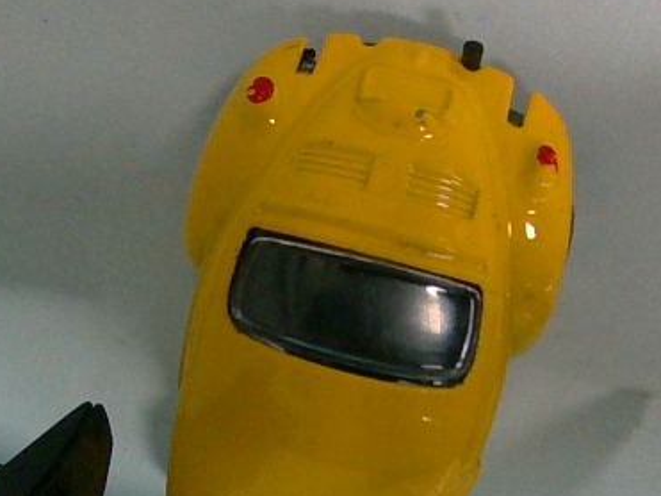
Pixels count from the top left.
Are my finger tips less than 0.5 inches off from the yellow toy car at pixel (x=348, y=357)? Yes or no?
no
